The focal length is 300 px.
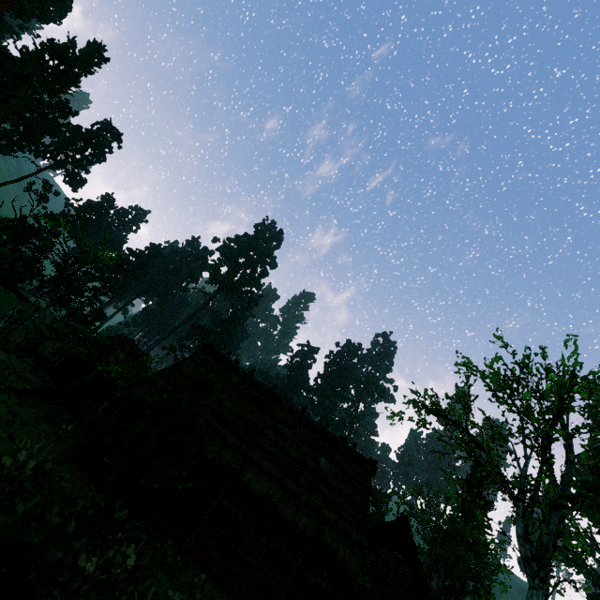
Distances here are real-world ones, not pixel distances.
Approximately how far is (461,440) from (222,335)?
63714 millimetres

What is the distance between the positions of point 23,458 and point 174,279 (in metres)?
72.3

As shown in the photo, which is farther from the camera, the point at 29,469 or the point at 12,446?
the point at 12,446

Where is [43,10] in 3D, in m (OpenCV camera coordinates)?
(-37.85, -42.69, 44.28)

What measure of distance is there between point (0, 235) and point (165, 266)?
3464 cm

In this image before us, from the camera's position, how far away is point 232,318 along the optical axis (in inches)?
2817

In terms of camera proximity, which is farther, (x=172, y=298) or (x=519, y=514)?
(x=172, y=298)

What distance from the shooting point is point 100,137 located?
184 feet

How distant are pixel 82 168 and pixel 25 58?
16.4 metres

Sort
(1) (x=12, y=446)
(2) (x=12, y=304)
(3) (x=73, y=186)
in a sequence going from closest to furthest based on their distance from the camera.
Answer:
(1) (x=12, y=446), (2) (x=12, y=304), (3) (x=73, y=186)

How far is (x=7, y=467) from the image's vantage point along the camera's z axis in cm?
920

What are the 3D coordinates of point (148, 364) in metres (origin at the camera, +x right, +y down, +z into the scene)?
(-10.19, 4.32, 20.19)

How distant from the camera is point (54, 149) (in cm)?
5028

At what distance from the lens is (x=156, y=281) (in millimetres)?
74500

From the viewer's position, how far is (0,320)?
1237 inches

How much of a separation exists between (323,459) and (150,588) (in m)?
8.65

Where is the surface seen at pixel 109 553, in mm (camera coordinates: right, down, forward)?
(-5073, 6743, 7977)

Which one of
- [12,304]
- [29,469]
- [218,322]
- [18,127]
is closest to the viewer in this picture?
[29,469]

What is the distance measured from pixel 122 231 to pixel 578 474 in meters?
112

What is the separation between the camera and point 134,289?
74.9m

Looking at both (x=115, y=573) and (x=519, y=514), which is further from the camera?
(x=519, y=514)

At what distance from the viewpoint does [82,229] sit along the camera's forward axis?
6075 cm

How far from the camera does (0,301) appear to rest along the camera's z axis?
41.0 metres
